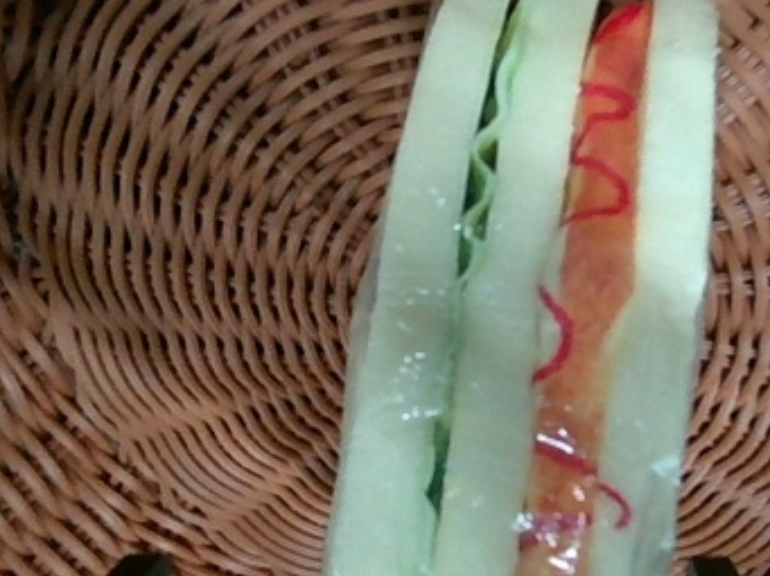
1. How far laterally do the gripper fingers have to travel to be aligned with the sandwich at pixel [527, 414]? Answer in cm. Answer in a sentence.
Laterally, the sandwich at pixel [527, 414] lies away from the gripper tips by 1.6 cm to the right.
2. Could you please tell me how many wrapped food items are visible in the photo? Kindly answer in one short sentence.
There is one wrapped food item.
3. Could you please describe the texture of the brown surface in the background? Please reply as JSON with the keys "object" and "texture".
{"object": "brown surface", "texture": "woven"}
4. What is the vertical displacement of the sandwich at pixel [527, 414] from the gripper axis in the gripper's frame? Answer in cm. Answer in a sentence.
To bring the jaws onto the sandwich at pixel [527, 414] vertically in the wrist view, the gripper should travel 3.9 cm up.
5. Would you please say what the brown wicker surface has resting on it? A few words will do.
A wrapped toy-like sandwich
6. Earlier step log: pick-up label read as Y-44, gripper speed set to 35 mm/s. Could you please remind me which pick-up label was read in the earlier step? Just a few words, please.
Label Y-44
